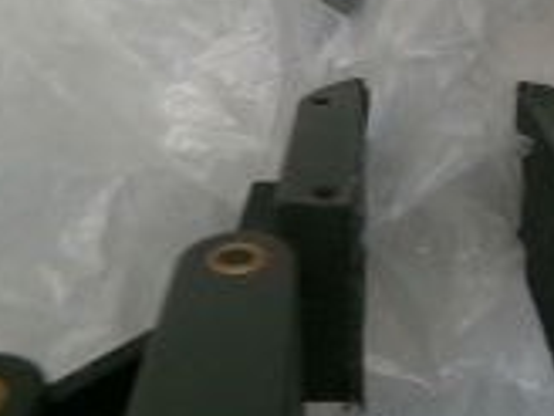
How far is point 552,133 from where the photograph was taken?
0.279 feet

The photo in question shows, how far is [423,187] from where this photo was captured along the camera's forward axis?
98mm

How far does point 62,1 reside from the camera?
11.9cm

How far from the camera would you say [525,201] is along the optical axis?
0.094 meters

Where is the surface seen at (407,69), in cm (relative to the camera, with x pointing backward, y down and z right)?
(-10.9, -2.1, 2.0)

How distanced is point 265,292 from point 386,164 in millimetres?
37

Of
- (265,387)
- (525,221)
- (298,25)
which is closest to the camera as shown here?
(265,387)

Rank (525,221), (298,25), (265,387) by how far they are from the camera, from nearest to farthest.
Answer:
(265,387) < (525,221) < (298,25)

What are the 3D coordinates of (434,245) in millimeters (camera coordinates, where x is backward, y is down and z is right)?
(-97, 5, 21)

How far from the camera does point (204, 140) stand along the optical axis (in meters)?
0.105

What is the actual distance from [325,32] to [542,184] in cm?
4.6

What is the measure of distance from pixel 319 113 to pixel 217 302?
0.111 ft

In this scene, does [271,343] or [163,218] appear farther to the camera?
[163,218]

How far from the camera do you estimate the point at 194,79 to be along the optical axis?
111mm

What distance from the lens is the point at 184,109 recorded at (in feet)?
0.358

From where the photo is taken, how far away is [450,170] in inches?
3.87

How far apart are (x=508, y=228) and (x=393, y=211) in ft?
0.053

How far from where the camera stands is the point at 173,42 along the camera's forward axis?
11.6cm

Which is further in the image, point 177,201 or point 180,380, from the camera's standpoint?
point 177,201

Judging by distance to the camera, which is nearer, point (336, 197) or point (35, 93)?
point (336, 197)

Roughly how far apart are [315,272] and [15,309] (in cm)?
4.5

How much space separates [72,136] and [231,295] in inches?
1.95

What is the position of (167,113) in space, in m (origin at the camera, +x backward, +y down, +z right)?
(-0.109, -0.014, -0.016)
